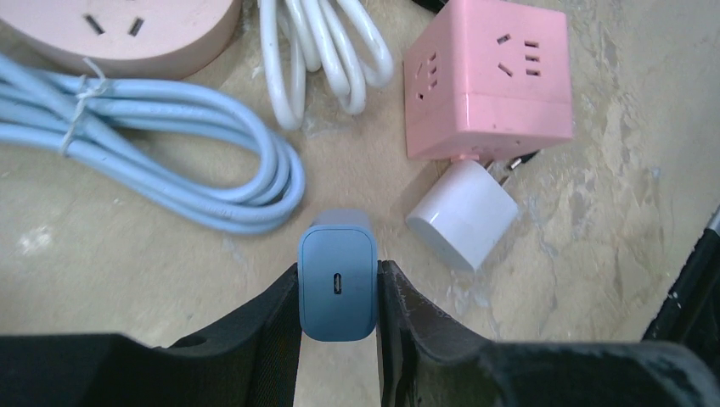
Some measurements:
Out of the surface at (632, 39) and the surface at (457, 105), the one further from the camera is the surface at (632, 39).
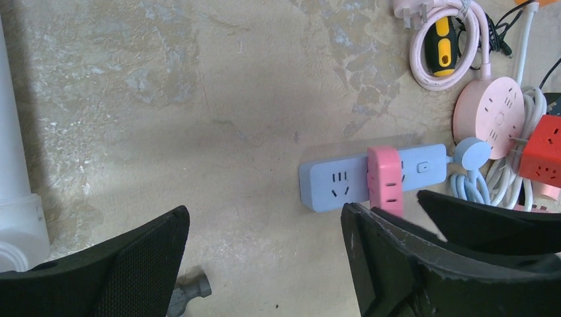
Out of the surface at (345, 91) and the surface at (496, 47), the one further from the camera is the surface at (496, 47).
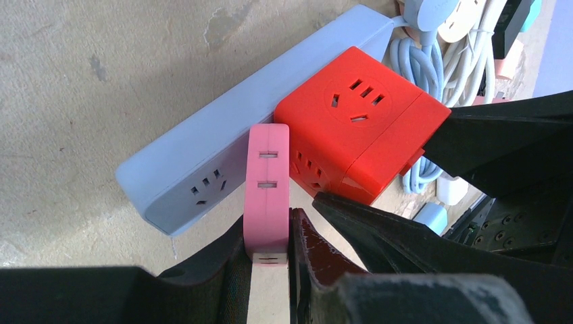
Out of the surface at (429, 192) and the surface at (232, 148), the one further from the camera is the surface at (429, 192).
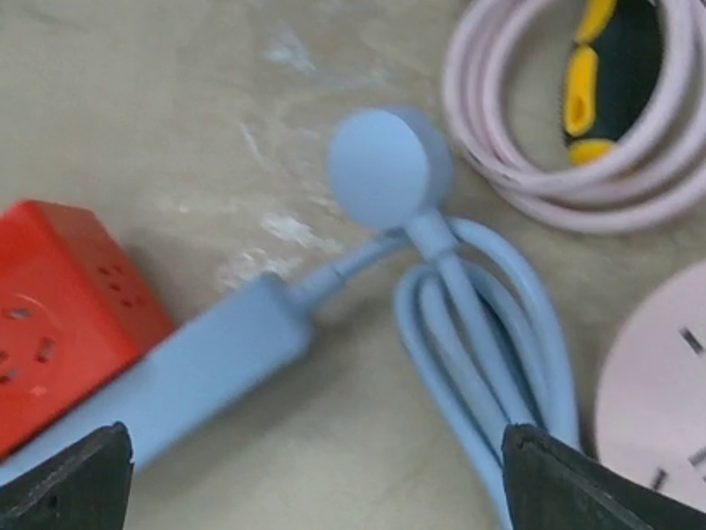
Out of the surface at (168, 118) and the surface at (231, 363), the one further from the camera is the surface at (168, 118).
